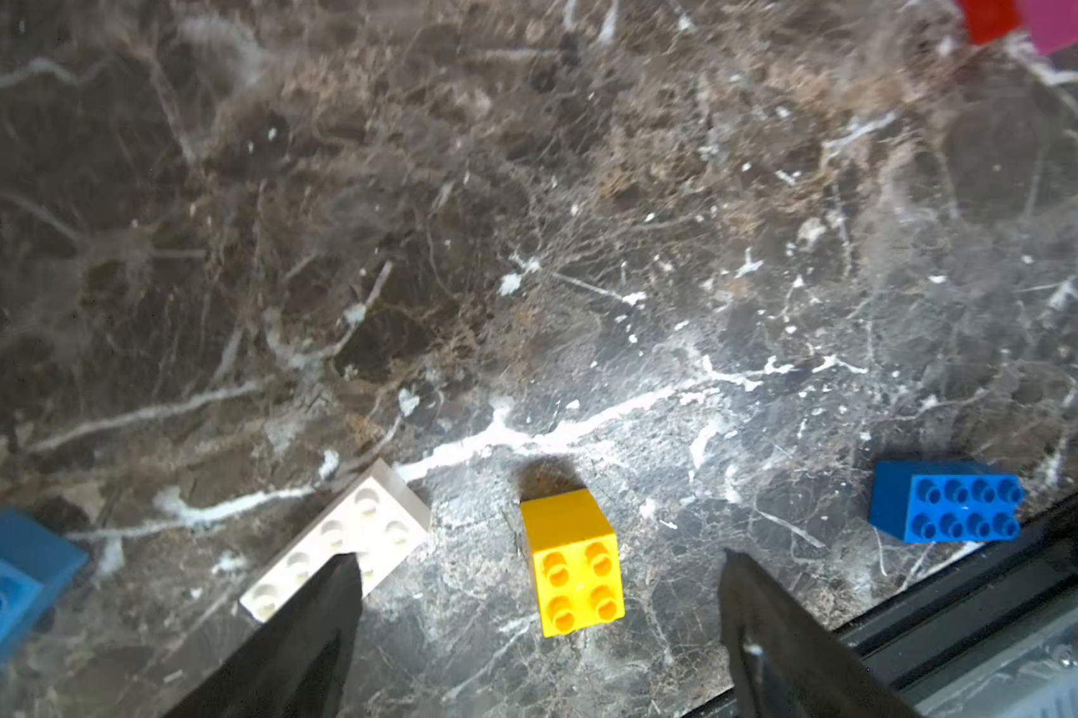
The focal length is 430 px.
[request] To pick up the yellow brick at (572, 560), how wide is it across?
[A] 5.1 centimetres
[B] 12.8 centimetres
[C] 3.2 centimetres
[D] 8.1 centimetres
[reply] [C]
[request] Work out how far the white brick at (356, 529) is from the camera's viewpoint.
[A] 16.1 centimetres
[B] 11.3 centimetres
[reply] [A]
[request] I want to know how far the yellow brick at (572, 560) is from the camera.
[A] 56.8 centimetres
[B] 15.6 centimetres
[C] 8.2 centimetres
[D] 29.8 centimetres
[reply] [B]
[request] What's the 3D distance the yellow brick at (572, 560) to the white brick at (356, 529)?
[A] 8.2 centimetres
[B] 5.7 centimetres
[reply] [A]
